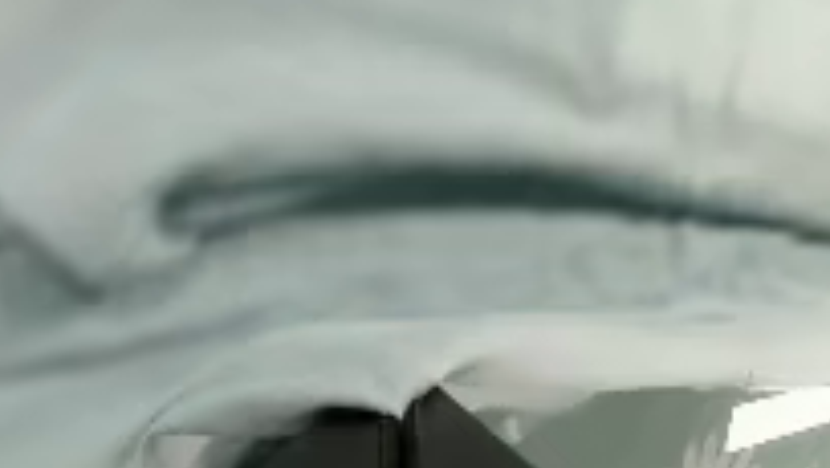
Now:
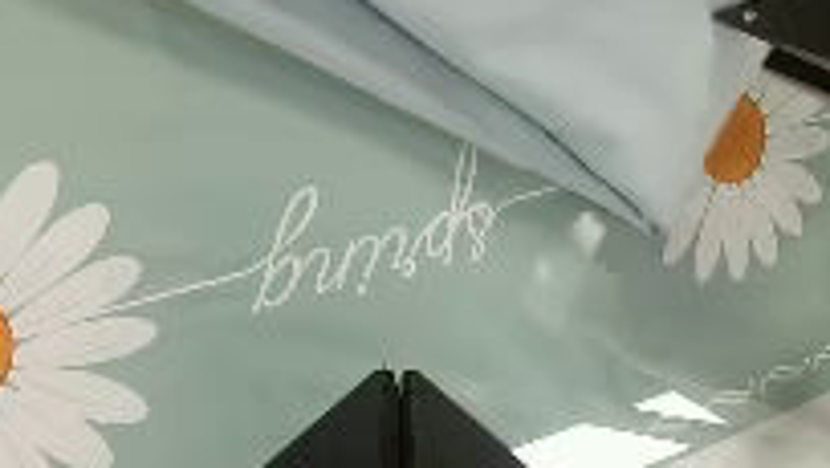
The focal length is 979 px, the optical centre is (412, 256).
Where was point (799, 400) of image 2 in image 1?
out of view
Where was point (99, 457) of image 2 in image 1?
out of view
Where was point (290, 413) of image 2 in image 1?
out of view
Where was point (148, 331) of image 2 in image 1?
out of view
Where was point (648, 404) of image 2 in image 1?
out of view
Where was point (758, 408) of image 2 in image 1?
out of view
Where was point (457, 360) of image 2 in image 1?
out of view
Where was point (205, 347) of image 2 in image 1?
out of view
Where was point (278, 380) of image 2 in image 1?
out of view
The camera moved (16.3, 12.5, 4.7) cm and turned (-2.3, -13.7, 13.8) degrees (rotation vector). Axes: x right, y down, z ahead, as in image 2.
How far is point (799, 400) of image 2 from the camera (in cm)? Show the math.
Same point in image 1: out of view, so can't triangulate
Depth by eye ≈ 45.8 cm
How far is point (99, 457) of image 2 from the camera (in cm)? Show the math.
Same point in image 1: out of view, so can't triangulate
Depth by eye ≈ 30.5 cm
